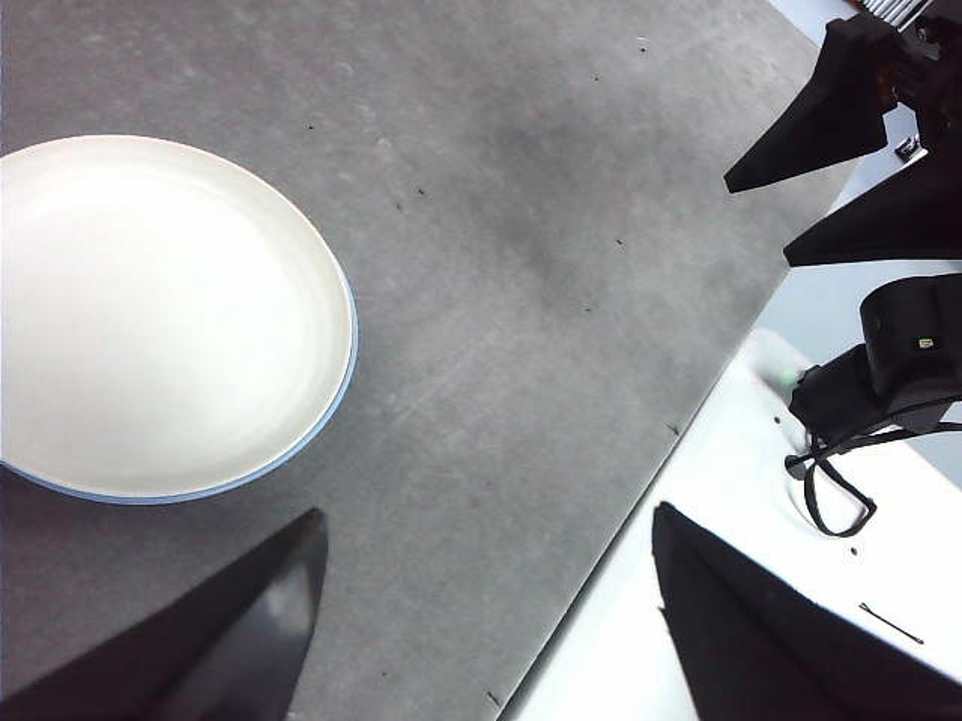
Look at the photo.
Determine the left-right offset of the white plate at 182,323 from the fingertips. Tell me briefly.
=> Close to 16.2cm left.
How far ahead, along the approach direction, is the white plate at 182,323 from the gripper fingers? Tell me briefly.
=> That'd be 23.6cm.
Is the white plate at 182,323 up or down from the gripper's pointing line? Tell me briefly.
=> Go down.
